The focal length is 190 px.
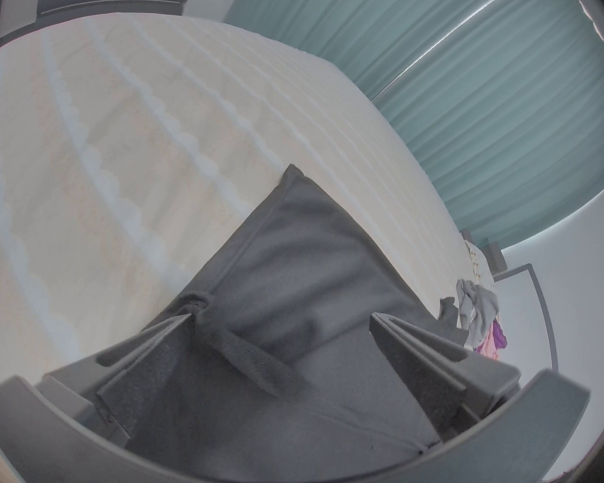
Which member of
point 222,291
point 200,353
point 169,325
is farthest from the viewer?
point 222,291

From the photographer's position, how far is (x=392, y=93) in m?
1.067

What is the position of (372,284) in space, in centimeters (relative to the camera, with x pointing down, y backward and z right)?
(5.1, -22.2, 8.4)

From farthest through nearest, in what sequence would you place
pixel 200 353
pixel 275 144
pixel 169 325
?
pixel 275 144 → pixel 200 353 → pixel 169 325

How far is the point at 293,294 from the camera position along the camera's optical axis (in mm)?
152

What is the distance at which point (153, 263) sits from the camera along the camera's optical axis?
3.91 inches

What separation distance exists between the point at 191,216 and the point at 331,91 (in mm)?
597

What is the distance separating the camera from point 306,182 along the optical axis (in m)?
0.202

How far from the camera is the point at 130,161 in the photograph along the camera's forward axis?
103 millimetres

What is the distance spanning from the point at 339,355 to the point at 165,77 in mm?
345

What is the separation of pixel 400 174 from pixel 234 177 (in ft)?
1.779

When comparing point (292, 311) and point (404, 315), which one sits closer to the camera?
point (292, 311)

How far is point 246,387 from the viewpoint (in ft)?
0.342

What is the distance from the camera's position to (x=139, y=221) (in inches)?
3.91

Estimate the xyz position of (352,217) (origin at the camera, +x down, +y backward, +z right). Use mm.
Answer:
(-28, -233, 62)

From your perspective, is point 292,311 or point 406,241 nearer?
point 292,311

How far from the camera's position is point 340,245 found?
20.8 cm

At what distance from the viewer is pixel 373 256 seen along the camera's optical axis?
9.40 inches

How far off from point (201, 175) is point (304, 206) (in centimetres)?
10.2

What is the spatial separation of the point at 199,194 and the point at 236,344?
0.365 feet

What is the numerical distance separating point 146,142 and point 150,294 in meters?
0.120

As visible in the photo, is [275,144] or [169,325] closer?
[169,325]

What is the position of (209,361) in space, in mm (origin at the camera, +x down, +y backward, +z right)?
(73, -97, -53)
